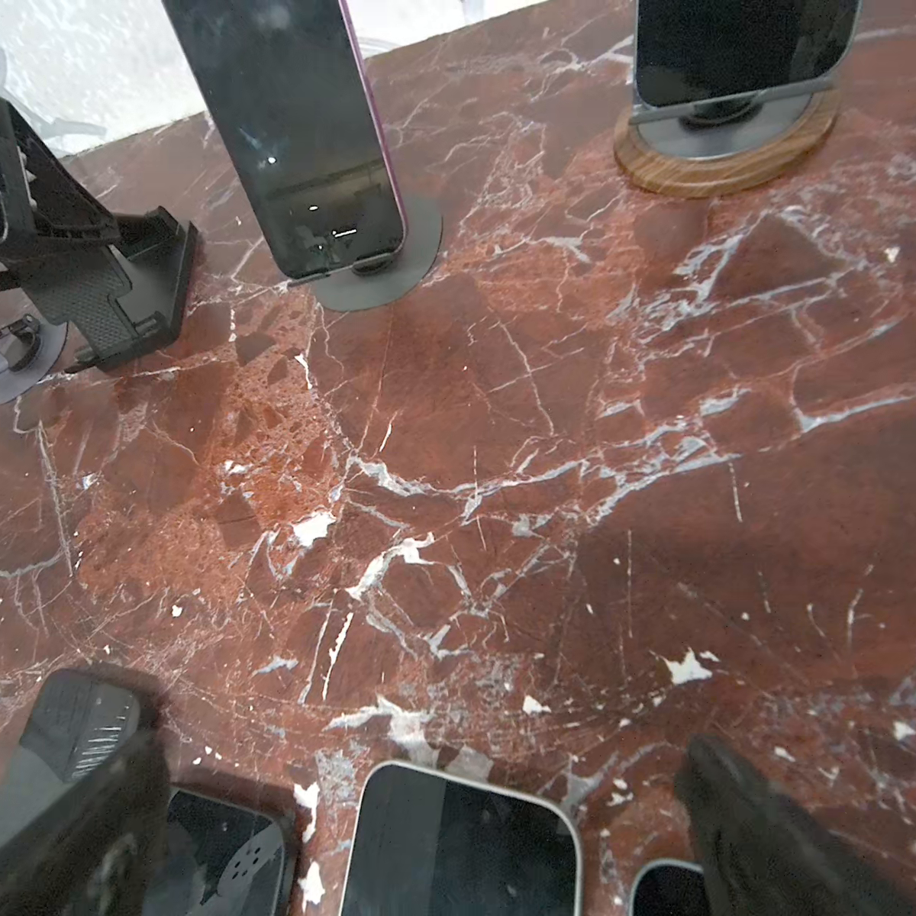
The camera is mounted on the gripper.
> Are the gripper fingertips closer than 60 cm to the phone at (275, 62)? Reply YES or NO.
YES.
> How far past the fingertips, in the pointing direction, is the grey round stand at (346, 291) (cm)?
Around 24.9 cm.
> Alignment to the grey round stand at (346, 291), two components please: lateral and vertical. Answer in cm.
Left: 3.7 cm, up: 3.5 cm.
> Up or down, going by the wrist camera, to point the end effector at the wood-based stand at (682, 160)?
Up.
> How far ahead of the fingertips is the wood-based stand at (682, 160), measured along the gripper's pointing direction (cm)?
Around 20.9 cm.
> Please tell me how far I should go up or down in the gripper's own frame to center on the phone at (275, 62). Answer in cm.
Up: 12.9 cm.
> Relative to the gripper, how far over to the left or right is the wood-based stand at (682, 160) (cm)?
Right: 12.6 cm.
